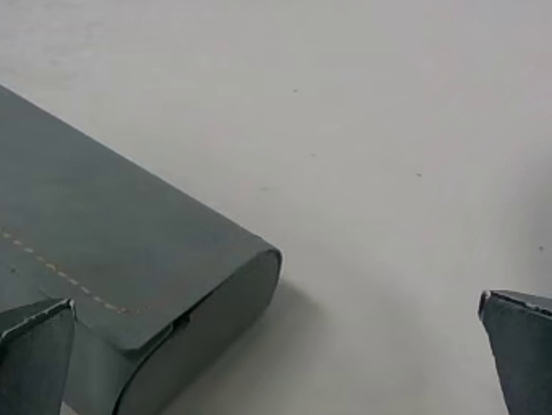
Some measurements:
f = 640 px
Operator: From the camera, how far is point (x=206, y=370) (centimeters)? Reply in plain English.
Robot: That's 14.6 cm.
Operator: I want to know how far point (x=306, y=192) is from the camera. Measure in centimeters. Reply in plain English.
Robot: Looks like 20.0 cm.
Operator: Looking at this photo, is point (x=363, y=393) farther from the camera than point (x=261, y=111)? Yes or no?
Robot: no
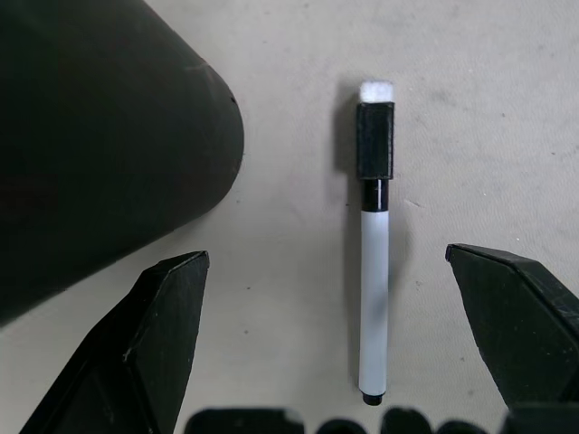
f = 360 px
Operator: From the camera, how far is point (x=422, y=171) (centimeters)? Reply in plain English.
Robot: That's 11.9 cm.
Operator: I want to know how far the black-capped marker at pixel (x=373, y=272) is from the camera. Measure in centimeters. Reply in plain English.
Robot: Looks like 11.9 cm.
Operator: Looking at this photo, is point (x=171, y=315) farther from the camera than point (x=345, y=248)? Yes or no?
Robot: no
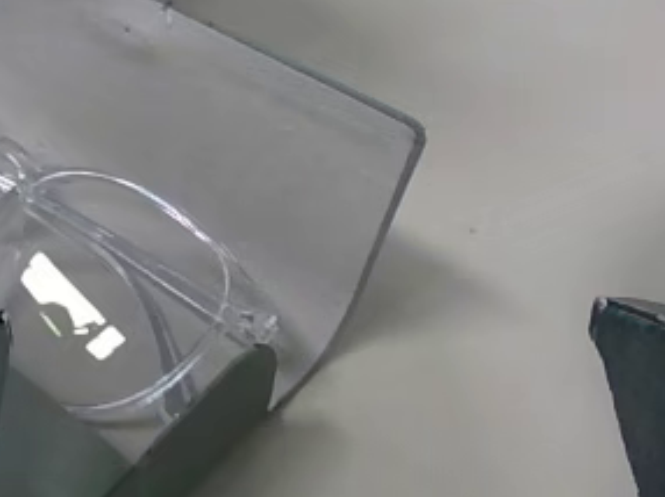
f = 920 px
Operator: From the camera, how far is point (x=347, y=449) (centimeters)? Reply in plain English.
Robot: That's 17.4 cm.
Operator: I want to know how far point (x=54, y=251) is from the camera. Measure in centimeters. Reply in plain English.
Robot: Looks like 19.2 cm.
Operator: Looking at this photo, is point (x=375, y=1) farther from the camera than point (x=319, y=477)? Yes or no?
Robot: yes
